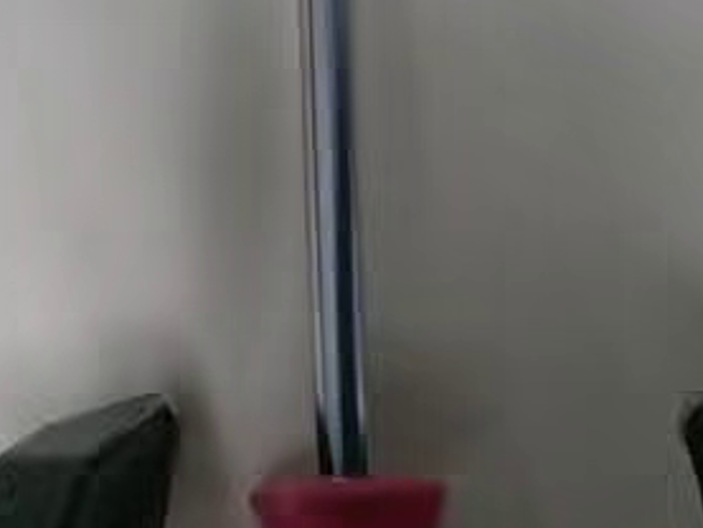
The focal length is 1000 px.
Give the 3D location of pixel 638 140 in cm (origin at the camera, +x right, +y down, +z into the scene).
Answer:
(3.2, -1.4, 11.4)

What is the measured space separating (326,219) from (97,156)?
0.078 ft

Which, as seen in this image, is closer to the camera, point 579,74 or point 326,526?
point 326,526

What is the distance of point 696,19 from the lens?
4.68 inches

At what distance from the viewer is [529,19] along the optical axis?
113mm

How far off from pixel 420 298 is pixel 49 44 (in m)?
0.046

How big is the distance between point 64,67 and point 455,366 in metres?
0.050

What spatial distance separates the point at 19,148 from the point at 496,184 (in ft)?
0.162

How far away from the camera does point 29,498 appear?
0.070 metres

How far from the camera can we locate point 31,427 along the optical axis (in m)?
0.097

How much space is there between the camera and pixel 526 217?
109 millimetres

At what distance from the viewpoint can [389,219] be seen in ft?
0.346

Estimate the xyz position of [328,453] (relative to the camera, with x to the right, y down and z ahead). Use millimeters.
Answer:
(-2, 19, 97)

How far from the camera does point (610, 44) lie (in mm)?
115

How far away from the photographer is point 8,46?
4.00 inches

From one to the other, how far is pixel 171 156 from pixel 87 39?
1.4 centimetres

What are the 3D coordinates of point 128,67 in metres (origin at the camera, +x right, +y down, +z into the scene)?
(-0.023, -0.020, 0.104)

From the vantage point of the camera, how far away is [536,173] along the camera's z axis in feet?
0.361

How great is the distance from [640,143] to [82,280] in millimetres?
63
